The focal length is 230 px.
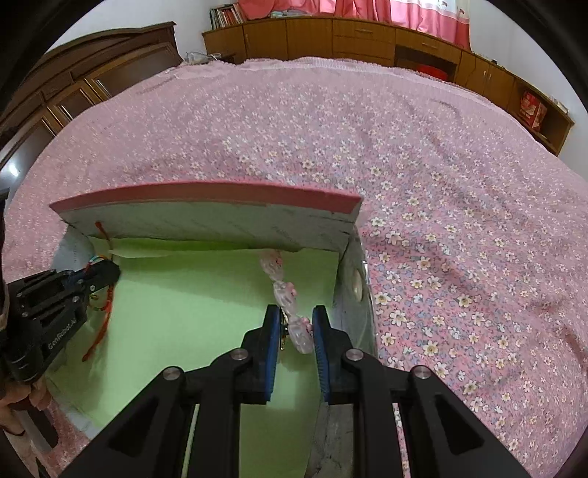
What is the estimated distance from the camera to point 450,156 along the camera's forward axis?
0.208 m

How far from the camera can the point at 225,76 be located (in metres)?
0.586

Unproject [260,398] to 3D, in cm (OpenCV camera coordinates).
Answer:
(-1.2, 4.7, 6.3)

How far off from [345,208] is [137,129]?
481mm

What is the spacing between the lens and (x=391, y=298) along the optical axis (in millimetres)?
147

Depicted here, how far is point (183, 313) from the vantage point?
0.151 m

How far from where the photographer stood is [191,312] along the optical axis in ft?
0.496

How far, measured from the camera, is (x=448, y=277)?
0.479 ft

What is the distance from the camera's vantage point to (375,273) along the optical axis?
0.524 ft

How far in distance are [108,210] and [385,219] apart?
0.735 feet

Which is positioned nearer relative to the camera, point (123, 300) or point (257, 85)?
point (123, 300)

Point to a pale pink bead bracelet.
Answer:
(283, 291)

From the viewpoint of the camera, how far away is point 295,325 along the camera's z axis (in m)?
0.127

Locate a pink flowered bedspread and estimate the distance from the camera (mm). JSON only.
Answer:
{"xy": [441, 221], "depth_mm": 171}

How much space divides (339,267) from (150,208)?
0.127 meters

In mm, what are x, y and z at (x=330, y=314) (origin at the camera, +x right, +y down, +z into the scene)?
(22, 37, 138)

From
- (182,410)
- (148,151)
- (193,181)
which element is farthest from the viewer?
(148,151)

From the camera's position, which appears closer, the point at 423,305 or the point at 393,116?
the point at 423,305

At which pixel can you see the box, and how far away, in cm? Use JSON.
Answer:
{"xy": [206, 195], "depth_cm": 10.4}

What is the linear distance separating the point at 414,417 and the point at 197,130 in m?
0.379

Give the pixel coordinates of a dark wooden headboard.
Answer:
(92,74)
